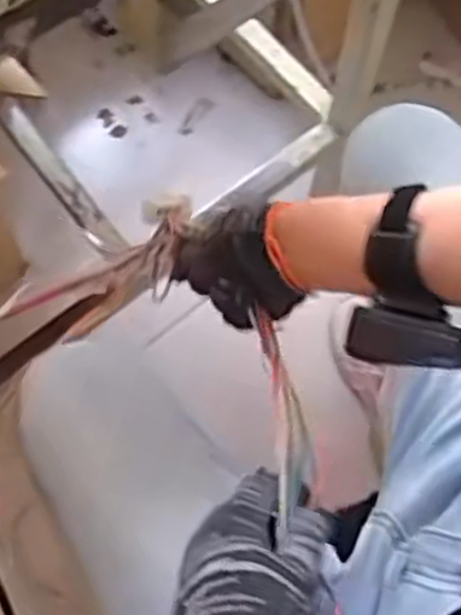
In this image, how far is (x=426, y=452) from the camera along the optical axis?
59.2 cm

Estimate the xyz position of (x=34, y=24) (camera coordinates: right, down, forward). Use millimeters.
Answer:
(-114, -164, 489)

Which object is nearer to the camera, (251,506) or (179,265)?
(251,506)

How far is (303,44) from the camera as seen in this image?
1061 mm

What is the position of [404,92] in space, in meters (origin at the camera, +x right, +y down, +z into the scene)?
(0.264, -0.326, 1.315)

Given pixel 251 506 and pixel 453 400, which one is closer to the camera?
pixel 251 506

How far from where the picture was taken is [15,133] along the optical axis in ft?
3.417

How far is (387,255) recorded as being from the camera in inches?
20.69

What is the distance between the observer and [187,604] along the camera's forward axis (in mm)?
466

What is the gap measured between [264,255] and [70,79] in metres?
0.812

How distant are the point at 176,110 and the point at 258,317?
77.2 centimetres

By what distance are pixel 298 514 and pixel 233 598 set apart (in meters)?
0.095

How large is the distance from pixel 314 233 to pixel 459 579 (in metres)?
0.215

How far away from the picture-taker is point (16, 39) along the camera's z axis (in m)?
0.492

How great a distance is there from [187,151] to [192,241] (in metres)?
0.705

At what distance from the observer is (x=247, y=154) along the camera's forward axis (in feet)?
4.415

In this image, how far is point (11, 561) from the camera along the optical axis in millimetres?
1088

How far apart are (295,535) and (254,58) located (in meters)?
0.759

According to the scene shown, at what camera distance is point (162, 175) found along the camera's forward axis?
1.342m

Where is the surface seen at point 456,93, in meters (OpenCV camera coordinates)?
(0.343, -0.325, 1.321)
